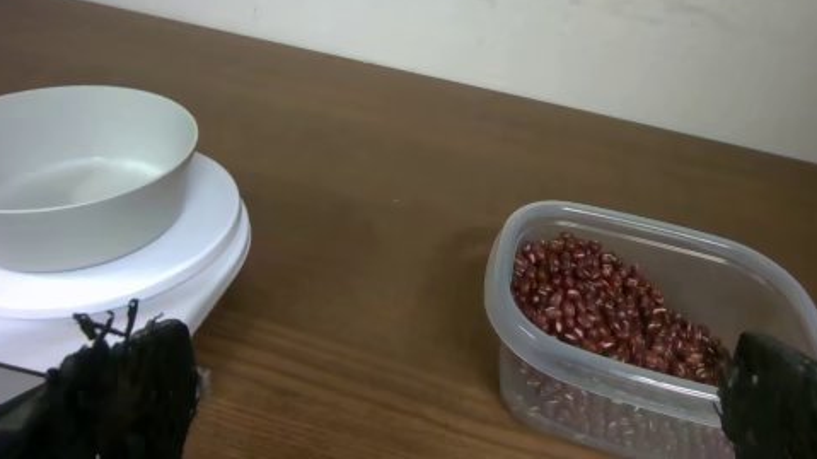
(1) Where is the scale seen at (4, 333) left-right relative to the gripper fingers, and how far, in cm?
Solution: 20.7 cm left
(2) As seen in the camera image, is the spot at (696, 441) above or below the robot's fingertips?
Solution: below
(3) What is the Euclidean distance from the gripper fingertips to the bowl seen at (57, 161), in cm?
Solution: 32.5 cm
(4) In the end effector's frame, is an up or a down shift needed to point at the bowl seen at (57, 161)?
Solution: down
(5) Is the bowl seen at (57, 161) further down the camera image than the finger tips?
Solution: no
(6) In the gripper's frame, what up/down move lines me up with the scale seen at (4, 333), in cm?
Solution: 10.5 cm down
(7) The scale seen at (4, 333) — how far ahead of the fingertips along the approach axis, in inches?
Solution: 4.5 in
